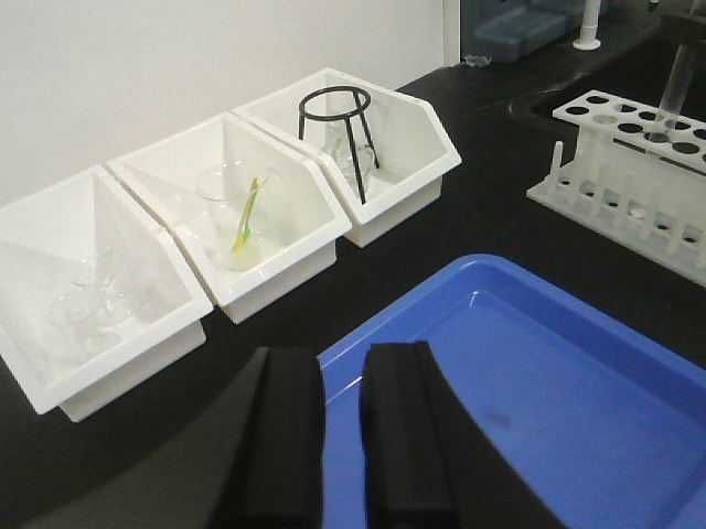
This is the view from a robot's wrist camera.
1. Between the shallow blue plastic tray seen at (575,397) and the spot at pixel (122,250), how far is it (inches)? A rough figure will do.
Roughly 17 in
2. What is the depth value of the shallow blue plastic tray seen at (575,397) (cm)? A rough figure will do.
Roughly 43 cm
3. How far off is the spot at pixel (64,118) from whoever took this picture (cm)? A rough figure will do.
Roughly 62 cm
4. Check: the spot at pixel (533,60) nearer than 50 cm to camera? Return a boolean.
False
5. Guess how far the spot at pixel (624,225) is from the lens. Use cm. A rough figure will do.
Roughly 57 cm
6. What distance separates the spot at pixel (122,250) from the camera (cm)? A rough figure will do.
Roughly 55 cm
